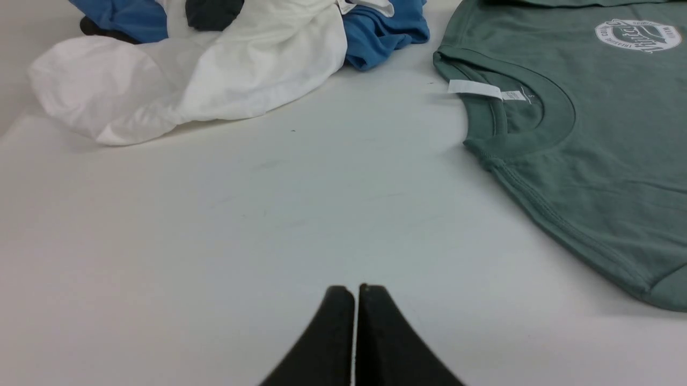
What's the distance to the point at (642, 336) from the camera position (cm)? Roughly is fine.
24 cm
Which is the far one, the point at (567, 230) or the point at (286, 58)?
The point at (286, 58)
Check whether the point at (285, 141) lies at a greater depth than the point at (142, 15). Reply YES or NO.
NO
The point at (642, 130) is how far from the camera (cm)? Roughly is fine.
37 cm
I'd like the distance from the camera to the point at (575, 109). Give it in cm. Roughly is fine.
40 cm
